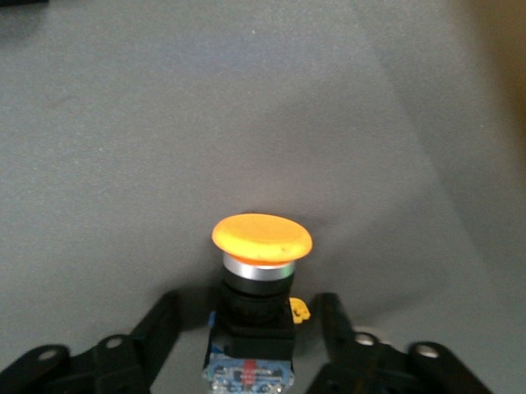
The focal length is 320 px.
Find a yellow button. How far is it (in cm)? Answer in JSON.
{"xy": [258, 238], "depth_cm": 12.2}
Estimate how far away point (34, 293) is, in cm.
14.3
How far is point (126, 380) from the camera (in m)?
0.09
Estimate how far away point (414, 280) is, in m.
0.16
